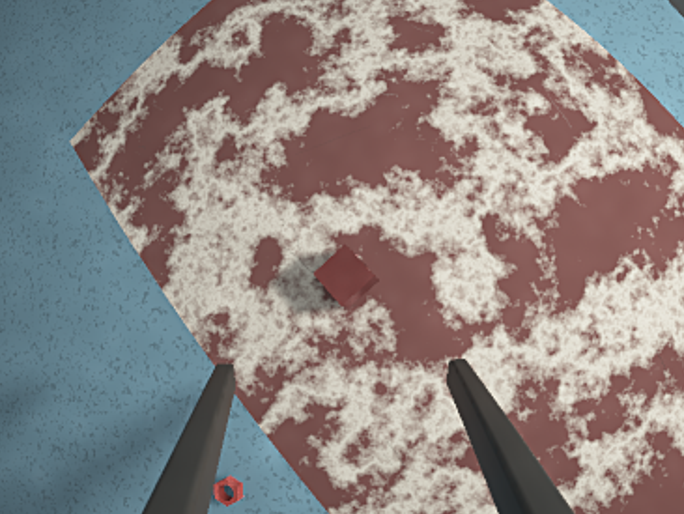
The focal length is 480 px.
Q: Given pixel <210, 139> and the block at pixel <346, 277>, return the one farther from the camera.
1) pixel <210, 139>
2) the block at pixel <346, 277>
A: 1)
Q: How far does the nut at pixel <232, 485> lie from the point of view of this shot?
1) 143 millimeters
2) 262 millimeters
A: 2)
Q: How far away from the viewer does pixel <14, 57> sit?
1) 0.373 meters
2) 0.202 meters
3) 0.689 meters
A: 1)
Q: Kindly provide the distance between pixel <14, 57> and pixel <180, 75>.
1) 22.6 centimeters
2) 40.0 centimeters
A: 1)
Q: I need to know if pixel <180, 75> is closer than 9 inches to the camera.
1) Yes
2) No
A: 2)
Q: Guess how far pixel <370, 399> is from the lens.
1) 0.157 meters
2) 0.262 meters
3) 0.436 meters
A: 2)
